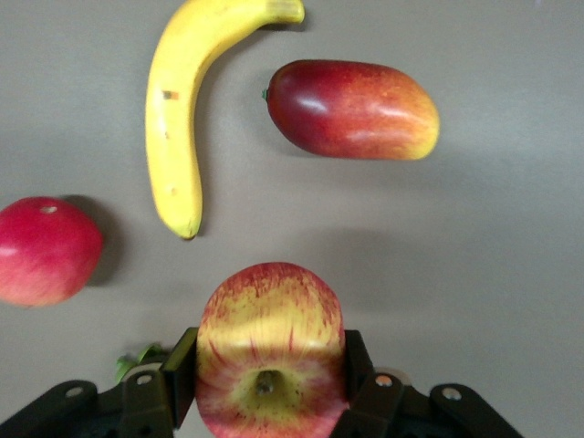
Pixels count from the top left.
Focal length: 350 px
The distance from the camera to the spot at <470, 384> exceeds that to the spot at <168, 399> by 215 millimeters.
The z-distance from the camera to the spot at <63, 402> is 99 millimeters.
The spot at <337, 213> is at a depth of 292 millimeters.
